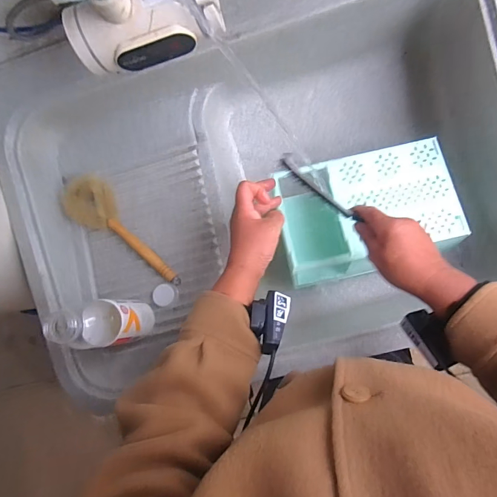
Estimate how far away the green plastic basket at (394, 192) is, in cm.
61.1
